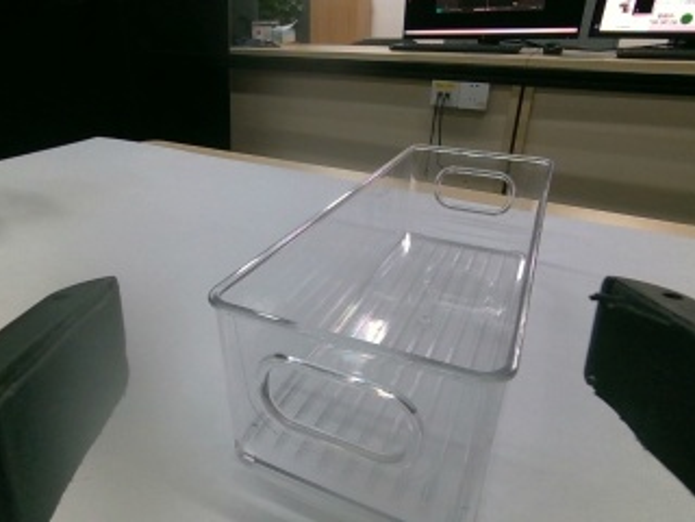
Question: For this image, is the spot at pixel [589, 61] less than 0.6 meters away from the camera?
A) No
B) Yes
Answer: A

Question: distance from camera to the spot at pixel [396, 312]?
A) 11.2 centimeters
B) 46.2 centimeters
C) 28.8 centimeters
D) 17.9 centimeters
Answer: C

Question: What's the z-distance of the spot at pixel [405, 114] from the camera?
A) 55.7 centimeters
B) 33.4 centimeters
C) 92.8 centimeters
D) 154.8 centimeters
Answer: D

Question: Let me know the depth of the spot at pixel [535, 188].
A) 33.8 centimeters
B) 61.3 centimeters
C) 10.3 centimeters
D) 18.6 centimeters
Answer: A

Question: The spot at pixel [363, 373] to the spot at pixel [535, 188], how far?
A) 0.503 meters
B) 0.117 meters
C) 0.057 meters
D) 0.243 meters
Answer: D

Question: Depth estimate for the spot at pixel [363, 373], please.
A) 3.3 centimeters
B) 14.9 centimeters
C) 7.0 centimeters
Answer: B

